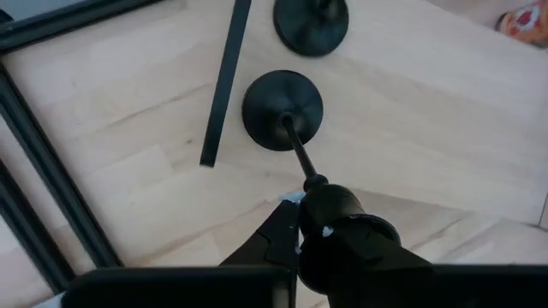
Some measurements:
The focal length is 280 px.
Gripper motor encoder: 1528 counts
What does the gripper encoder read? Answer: 1528 counts
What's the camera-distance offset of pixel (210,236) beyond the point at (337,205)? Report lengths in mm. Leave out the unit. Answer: 300
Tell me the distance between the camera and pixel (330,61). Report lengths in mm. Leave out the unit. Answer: 251
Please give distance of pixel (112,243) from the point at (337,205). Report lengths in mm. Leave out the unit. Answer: 373
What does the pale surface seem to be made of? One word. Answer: Wood
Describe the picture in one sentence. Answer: A dark gripper is over a pale surface with a black stemmed object on a round base, another round black base near it, and some black bars.
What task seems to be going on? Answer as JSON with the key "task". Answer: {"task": "handling a black stemmed object with a round base"}
